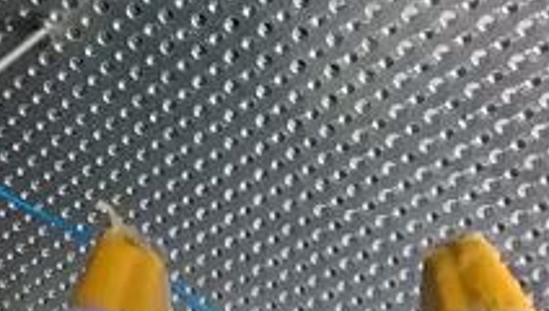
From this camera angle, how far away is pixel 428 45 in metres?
0.42

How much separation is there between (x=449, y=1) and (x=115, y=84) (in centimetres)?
21.0

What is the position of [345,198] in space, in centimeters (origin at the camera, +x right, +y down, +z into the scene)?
(4.5, 2.7, 49.1)

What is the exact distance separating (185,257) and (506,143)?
236 mm

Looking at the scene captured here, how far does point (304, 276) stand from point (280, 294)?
0.03 m

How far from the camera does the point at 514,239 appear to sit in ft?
1.57

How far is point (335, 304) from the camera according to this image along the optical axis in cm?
53.9

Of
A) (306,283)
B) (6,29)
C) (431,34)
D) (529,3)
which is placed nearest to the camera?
(529,3)

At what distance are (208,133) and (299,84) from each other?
0.233 feet

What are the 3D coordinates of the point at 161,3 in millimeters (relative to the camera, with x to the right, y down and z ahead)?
(-65, -88, 450)

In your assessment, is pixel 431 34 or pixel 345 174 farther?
pixel 345 174

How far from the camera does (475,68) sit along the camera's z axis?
42.5cm

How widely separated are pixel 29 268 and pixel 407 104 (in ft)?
1.05

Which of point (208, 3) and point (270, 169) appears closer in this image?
point (208, 3)

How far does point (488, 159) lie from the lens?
0.45 m

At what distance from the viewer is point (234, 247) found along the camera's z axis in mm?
535

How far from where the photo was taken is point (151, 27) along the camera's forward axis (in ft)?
1.52

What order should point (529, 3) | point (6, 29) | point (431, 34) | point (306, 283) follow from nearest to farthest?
1. point (529, 3)
2. point (431, 34)
3. point (6, 29)
4. point (306, 283)

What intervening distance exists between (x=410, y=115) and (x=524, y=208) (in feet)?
0.30

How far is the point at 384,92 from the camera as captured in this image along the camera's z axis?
447mm

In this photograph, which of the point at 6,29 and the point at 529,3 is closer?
the point at 529,3

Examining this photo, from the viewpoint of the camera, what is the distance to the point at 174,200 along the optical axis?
52.5cm

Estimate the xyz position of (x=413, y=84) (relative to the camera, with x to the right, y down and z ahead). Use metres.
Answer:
(0.079, -0.040, 0.440)
